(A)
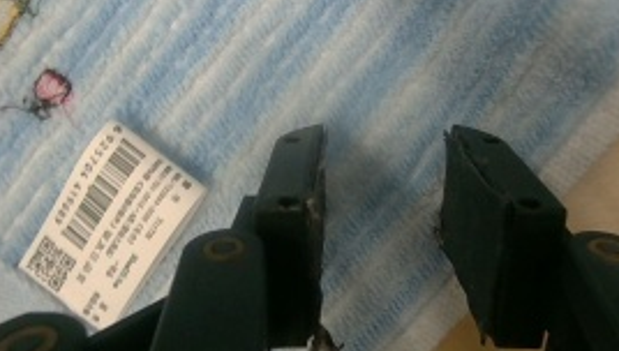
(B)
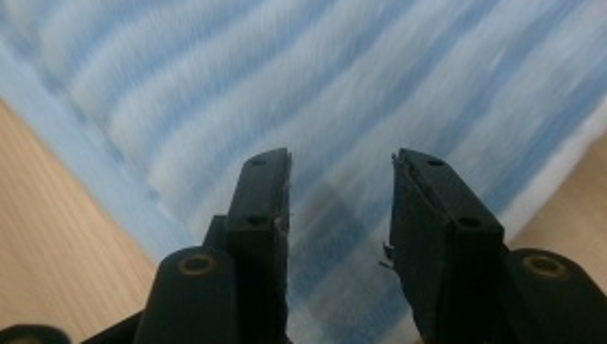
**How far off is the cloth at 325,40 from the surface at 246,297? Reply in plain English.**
A string stretched from the surface at 246,297 to the cloth at 325,40 would measure 10.7 centimetres.

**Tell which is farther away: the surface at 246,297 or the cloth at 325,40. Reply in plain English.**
Comparing the cloth at 325,40 and the surface at 246,297, the more distant object is the cloth at 325,40.

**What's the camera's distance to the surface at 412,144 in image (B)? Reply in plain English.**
The distance from the camera to the surface at 412,144 in image (B) is 14.3 centimetres.

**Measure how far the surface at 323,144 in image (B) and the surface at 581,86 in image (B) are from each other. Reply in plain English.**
The direct distance between the surface at 323,144 in image (B) and the surface at 581,86 in image (B) works out to 8.7 centimetres.

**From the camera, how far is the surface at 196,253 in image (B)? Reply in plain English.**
The surface at 196,253 in image (B) appears at a camera distance of 7.4 centimetres.

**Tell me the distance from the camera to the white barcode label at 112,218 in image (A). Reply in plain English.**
The depth of the white barcode label at 112,218 in image (A) is 12.0 centimetres.

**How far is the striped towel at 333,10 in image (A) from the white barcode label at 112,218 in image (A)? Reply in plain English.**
distance from the striped towel at 333,10 in image (A) to the white barcode label at 112,218 in image (A) is roughly 7.1 centimetres

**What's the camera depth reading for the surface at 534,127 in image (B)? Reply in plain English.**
The surface at 534,127 in image (B) is at a depth of 15.1 centimetres.

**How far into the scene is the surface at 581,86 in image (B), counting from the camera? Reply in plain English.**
The photo places the surface at 581,86 in image (B) at a depth of 15.4 centimetres.

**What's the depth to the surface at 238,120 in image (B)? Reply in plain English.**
Seen from the camera, the surface at 238,120 in image (B) lies at a depth of 14.9 centimetres.

